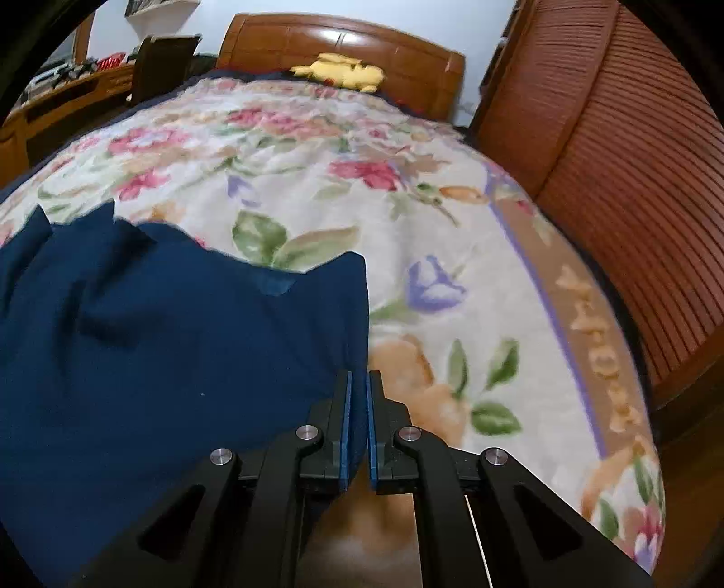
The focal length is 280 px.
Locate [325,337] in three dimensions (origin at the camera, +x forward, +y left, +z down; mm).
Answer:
(178, 22, 23)

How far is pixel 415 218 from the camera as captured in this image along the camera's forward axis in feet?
1.092

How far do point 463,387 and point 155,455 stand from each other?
0.211 m

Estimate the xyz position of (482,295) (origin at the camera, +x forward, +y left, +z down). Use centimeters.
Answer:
(26.5, -12.3, -0.7)

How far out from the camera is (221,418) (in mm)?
135

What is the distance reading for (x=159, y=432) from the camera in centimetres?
11.7

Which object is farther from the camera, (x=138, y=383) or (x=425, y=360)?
(x=425, y=360)

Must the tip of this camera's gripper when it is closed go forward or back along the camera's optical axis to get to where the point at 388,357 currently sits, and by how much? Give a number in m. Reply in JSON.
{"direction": "forward", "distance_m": 0.069}

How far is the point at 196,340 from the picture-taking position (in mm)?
158

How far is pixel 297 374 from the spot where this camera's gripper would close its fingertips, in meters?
0.050

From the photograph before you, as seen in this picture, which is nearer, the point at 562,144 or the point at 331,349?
the point at 331,349

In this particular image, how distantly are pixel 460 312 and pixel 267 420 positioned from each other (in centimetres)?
18.5

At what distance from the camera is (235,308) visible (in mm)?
178

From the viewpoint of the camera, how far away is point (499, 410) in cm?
18.9

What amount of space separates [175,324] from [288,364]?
8.3cm

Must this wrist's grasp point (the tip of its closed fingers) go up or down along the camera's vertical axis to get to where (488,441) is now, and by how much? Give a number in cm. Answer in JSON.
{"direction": "down", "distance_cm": 6.4}

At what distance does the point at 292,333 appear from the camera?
178mm

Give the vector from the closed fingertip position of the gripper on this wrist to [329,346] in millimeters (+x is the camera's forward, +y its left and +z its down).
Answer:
(45, 20, -9)

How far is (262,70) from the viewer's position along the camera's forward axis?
3.635 feet

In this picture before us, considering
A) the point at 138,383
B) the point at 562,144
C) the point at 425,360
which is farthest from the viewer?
the point at 562,144

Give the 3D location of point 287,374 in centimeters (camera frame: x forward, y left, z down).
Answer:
(16.0, 4.3, 4.3)

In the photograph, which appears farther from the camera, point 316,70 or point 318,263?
point 316,70

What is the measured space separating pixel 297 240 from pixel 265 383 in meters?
0.148

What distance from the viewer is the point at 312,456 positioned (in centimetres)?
7.2

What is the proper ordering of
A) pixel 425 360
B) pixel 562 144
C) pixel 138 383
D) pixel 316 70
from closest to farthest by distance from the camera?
1. pixel 138 383
2. pixel 425 360
3. pixel 562 144
4. pixel 316 70

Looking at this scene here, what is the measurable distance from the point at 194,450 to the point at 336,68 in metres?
1.610

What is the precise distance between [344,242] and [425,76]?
1622mm
